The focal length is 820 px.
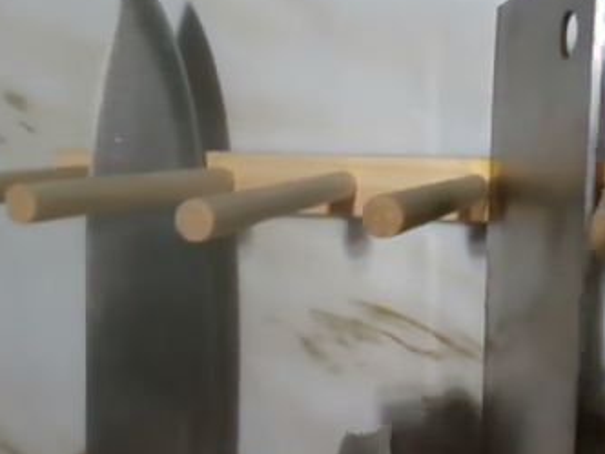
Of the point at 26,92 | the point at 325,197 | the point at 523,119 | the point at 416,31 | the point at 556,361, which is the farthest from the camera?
the point at 26,92

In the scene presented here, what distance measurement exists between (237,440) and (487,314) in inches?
4.38

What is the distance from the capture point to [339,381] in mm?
286

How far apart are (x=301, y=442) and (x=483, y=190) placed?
118 millimetres

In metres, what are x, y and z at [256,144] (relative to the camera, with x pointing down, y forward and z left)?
(-0.028, 0.290, 0.016)

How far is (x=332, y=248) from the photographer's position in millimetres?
283

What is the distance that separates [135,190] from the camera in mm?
220

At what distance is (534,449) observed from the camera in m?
0.201

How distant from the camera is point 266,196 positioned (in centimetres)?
19.9

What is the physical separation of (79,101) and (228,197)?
0.150 meters

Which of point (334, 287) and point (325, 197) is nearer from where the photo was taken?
point (325, 197)

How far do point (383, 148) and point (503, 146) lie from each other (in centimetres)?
5.7

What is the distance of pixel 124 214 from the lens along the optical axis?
0.265 meters

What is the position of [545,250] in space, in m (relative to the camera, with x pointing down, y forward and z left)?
(0.005, 0.186, -0.056)

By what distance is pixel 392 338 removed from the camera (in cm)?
27.8

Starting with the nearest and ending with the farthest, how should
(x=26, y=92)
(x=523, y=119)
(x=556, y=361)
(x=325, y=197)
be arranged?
(x=556, y=361), (x=523, y=119), (x=325, y=197), (x=26, y=92)

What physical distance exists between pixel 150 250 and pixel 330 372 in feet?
0.243

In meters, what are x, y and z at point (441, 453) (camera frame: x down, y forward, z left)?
(0.077, 0.275, -0.047)

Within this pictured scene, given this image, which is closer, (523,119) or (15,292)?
(523,119)

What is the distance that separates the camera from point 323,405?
289 millimetres

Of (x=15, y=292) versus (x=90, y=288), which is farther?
(x=15, y=292)

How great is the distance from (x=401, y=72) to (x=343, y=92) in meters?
0.021

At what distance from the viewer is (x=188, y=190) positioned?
9.63 inches
